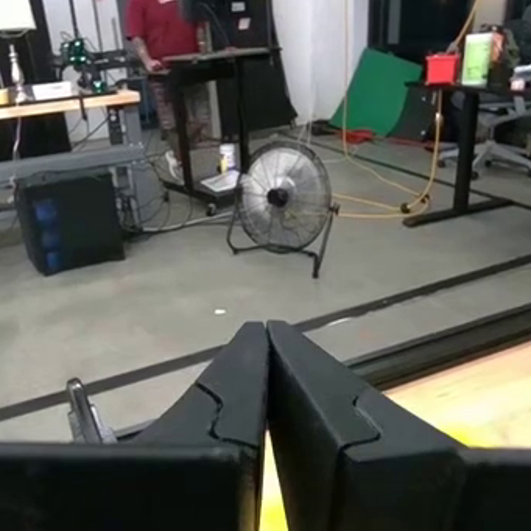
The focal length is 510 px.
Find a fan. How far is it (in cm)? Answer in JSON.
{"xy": [284, 204], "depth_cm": 232.1}
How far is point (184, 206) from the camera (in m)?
3.357
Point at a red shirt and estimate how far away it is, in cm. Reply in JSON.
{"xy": [156, 24], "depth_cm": 299.3}
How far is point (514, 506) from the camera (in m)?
0.036
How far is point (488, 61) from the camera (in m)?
2.220
